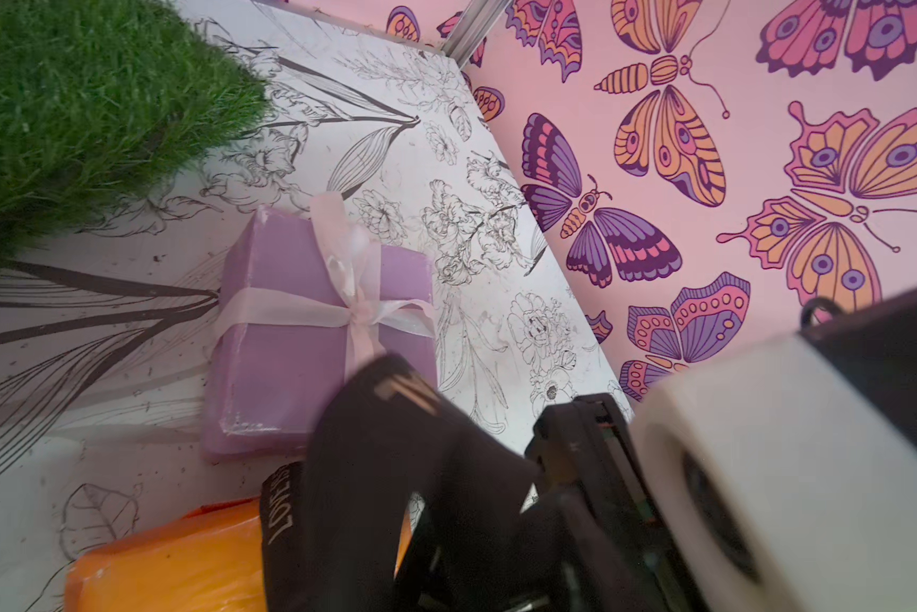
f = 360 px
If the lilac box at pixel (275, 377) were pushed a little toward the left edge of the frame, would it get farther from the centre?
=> yes
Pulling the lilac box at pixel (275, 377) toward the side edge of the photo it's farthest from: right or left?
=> right
